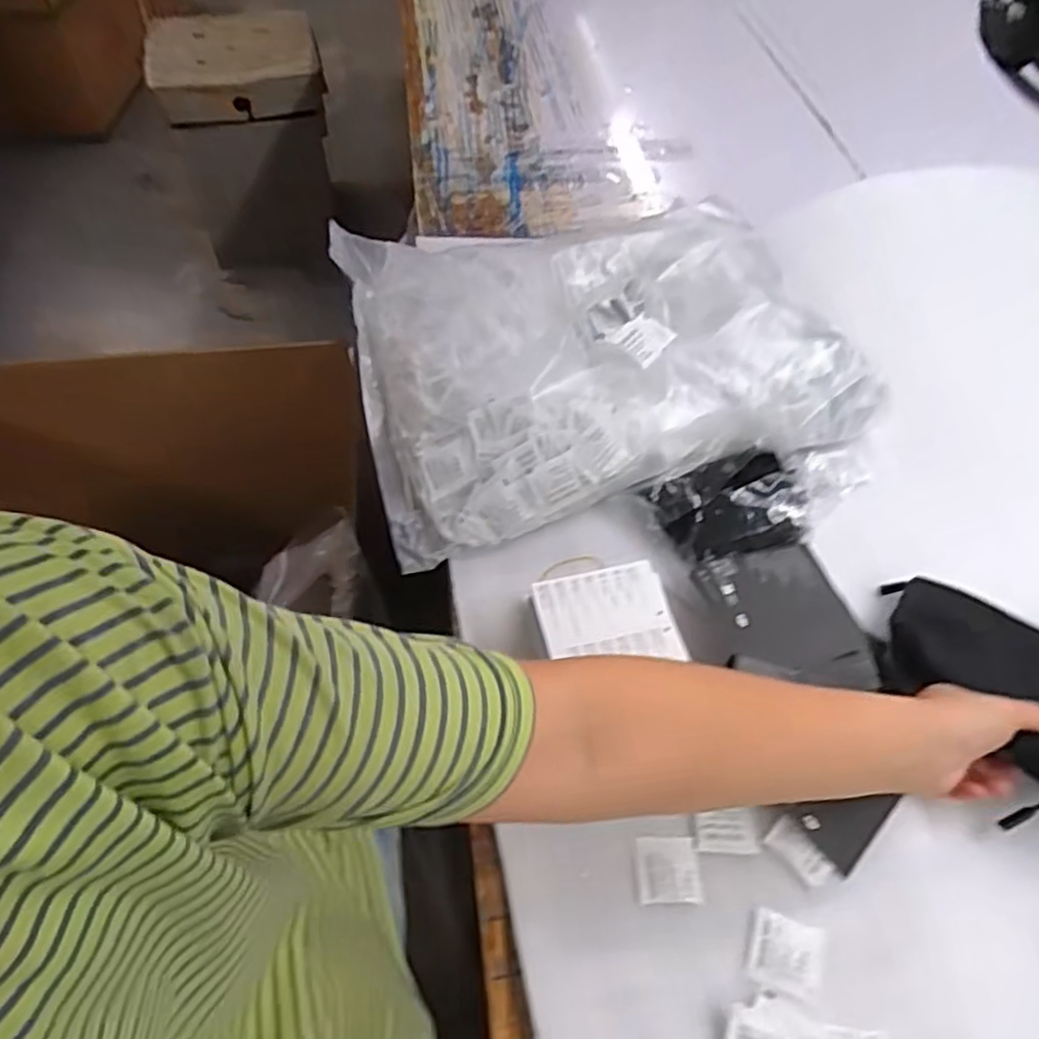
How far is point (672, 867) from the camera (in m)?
0.464
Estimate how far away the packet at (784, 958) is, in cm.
44.0
